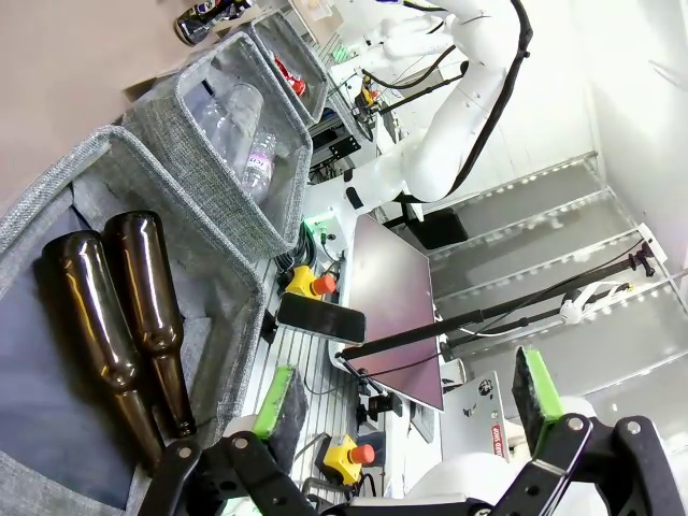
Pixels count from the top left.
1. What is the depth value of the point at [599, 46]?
2.35 metres
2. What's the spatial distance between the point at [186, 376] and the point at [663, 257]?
0.68 metres
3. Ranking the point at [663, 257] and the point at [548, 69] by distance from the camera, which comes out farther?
the point at [548, 69]
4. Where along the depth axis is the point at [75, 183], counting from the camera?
0.27 metres
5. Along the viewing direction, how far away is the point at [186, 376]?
0.34 metres
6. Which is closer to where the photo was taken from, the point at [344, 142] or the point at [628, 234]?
the point at [344, 142]
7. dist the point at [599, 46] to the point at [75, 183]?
3.55 metres
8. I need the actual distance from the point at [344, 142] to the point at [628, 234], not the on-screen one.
2.56 metres
